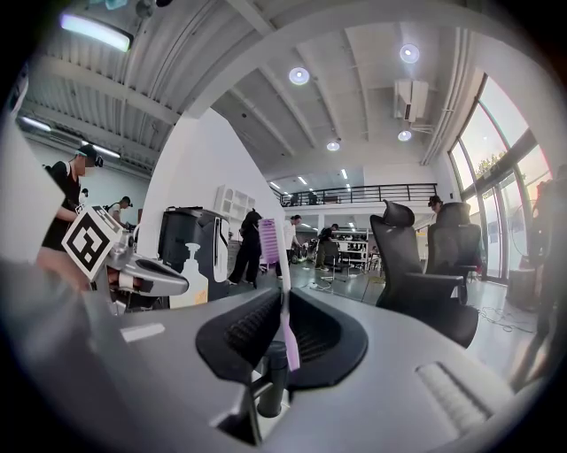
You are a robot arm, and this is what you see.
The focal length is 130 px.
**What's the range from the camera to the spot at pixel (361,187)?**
194.9 in

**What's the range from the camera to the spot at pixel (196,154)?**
80.5 in

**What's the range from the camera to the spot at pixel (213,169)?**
94.8 in

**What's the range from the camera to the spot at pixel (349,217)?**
209.3 in

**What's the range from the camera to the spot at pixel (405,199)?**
152.2 in

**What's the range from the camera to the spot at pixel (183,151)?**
52.2 in

